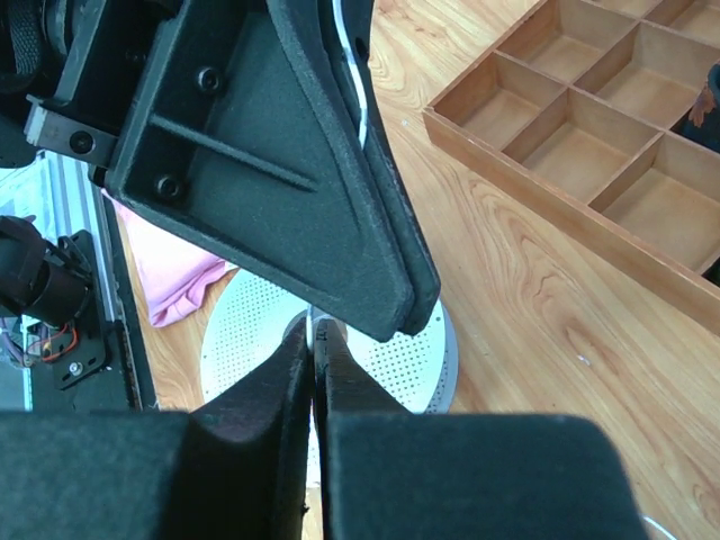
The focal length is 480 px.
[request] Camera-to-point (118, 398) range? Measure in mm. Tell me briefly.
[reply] From where the picture was taken, point (118, 398) is about 482 millimetres away.
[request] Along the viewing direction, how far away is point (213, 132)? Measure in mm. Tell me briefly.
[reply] In camera coordinates, point (213, 132) has a depth of 127 millimetres.
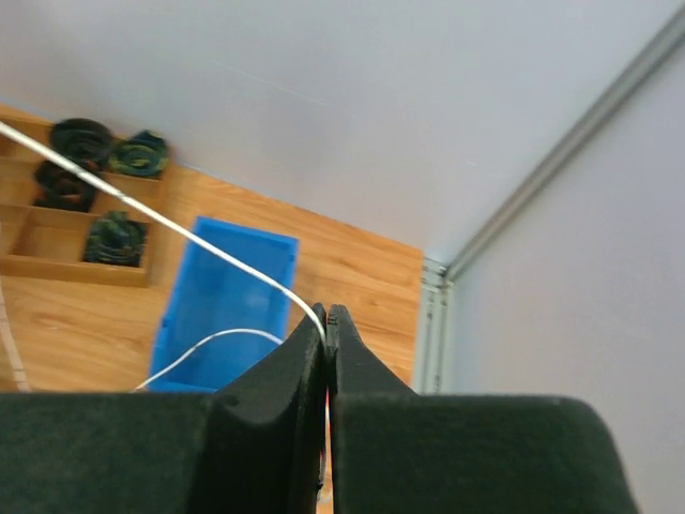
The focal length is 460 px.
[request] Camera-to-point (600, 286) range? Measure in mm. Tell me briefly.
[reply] From where the picture was taken, point (600, 286) is about 516 millimetres away.
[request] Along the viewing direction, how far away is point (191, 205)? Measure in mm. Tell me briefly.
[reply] In camera coordinates, point (191, 205) has a depth of 806 millimetres.
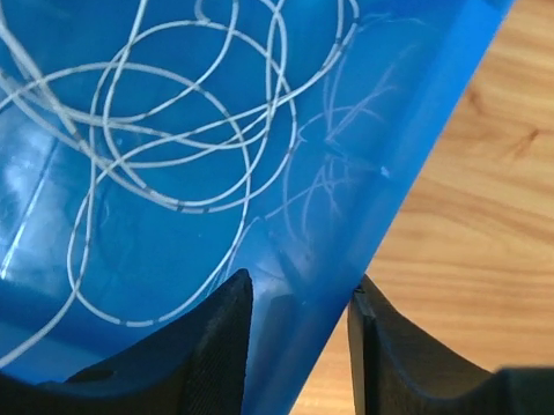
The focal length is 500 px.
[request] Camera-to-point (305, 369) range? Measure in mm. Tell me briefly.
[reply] From where the picture was taken, point (305, 369) is about 133 millimetres away.
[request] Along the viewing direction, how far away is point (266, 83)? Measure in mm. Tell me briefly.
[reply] In camera coordinates, point (266, 83) has a depth of 217 millimetres.
